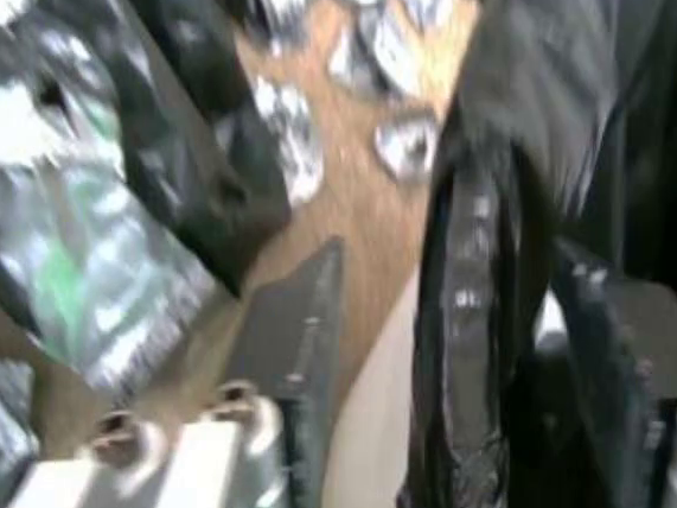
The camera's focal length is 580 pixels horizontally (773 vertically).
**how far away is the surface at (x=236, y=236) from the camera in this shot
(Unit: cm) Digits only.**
30.9

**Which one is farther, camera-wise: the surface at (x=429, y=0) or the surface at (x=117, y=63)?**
surface at (x=429, y=0)

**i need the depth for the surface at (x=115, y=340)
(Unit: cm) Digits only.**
27.6

